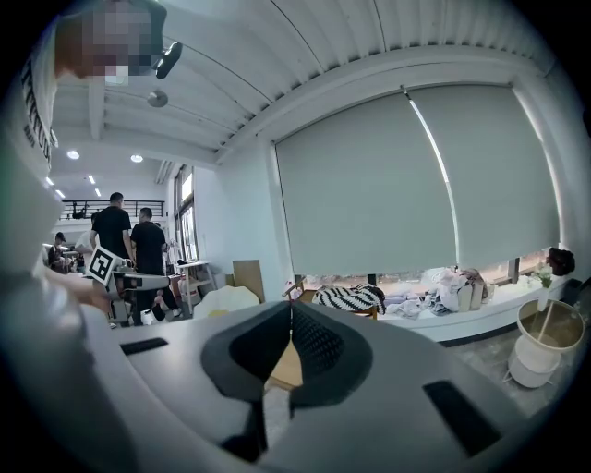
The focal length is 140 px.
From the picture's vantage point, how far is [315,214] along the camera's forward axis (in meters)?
1.52

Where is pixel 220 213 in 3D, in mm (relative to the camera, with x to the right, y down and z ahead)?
(-1280, -343, 2254)

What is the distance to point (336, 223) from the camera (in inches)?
54.88

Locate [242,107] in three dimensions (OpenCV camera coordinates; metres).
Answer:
(-0.647, -1.581, 1.341)

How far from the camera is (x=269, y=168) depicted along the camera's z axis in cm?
165.0

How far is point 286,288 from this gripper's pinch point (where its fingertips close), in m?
1.60

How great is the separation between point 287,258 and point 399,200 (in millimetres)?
1329

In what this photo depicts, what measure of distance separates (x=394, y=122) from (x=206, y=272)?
338.0 centimetres

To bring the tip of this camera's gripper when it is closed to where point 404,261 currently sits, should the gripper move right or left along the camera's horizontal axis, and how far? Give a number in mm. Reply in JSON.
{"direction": "right", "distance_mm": 999}

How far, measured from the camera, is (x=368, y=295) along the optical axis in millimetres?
841

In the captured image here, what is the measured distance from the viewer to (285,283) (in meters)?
1.59

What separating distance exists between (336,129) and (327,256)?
140.4cm

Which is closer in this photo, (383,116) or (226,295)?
(383,116)

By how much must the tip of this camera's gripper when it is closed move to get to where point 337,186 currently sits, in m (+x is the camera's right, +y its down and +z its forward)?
(0.454, -0.541, 1.256)

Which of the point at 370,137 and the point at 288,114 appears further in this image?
the point at 288,114

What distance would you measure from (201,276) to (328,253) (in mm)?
2358

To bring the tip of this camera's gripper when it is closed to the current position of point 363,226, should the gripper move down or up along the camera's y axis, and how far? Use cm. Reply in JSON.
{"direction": "up", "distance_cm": 11.8}

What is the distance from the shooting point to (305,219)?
5.222 feet

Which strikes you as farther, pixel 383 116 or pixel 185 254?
pixel 185 254

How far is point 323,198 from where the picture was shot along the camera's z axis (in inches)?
57.15

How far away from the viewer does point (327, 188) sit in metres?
1.42

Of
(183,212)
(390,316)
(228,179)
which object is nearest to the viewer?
(390,316)

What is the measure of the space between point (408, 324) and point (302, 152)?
2.07 meters

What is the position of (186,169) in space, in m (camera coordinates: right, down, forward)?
(-4.007, -2.403, 4.219)

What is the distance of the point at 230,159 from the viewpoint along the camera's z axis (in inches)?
80.56

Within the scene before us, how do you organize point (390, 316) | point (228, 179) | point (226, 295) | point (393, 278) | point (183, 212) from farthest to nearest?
point (183, 212)
point (228, 179)
point (226, 295)
point (393, 278)
point (390, 316)

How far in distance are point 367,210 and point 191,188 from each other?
4.81 metres
